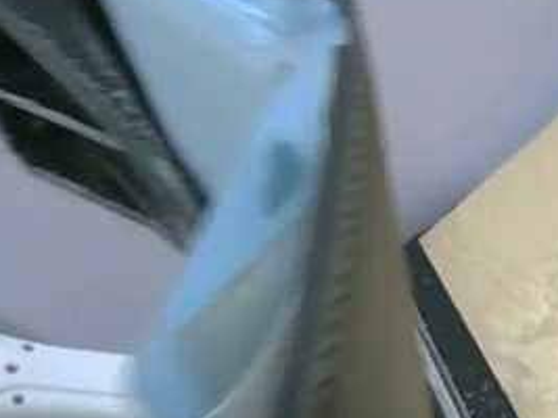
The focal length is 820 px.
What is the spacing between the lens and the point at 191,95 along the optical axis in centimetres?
15.2

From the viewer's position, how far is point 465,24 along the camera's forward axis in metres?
0.678

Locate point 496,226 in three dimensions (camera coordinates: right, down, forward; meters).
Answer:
(0.181, 0.014, 0.674)

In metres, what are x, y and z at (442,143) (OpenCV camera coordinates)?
(0.147, -0.059, 0.737)

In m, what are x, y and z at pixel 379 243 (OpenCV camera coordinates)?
(0.012, 0.004, 0.099)

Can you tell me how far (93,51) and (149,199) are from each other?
0.035m

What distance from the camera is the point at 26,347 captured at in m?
0.449

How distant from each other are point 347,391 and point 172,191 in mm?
102

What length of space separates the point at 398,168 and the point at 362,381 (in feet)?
2.191

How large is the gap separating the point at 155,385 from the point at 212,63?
2.70 inches

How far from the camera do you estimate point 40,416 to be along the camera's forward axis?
1.392 feet

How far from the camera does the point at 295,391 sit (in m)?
0.076

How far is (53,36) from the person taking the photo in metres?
0.179

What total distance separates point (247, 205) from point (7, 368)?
0.373m

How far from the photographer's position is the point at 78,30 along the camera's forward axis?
179mm

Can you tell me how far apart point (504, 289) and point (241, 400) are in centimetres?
57.9

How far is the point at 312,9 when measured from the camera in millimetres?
114

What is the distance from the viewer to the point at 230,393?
0.077 m
